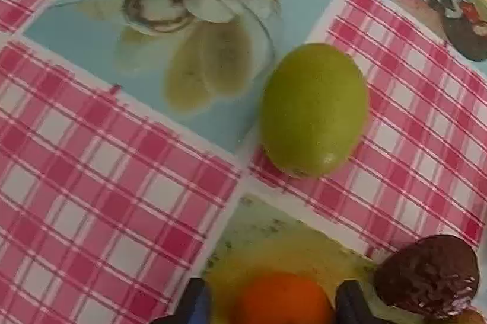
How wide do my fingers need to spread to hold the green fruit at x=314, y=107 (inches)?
1.5

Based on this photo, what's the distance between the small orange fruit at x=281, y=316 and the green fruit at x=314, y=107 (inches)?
2.6

